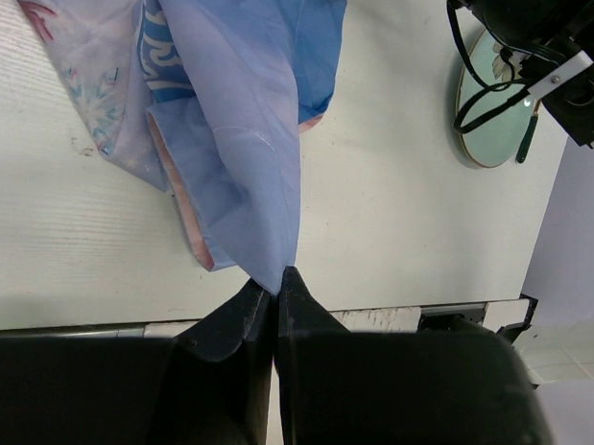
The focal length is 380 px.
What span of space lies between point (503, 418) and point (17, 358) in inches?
1.59

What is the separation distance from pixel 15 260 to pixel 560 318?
2.988 ft

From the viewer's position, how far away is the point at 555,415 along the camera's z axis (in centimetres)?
73.8

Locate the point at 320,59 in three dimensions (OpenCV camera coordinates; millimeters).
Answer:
(21, -145, 335)

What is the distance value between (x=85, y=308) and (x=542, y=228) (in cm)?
86.4

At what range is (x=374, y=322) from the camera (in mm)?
506

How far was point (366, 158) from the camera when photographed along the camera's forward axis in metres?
0.425

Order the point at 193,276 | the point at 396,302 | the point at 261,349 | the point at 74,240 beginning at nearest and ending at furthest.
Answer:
the point at 261,349 < the point at 74,240 < the point at 193,276 < the point at 396,302

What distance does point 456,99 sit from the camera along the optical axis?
0.490 m

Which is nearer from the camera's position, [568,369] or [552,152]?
[568,369]

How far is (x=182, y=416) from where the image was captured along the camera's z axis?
36 millimetres

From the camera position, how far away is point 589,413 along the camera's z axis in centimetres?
69.8

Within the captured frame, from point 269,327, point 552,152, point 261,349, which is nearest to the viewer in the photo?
point 261,349

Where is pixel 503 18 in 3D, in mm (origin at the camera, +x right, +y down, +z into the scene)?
(143, -141, 260)

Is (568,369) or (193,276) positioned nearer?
(193,276)

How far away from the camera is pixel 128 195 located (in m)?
0.287

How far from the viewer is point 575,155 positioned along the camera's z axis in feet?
2.512

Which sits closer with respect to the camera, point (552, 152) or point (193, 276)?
point (193, 276)

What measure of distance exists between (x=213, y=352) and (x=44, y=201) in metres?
0.274

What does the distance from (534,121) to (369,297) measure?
0.424 m

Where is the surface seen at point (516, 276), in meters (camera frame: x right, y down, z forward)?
(0.436, 0.108, 0.740)

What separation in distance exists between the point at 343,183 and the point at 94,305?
267 millimetres

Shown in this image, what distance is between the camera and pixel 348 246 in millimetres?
445
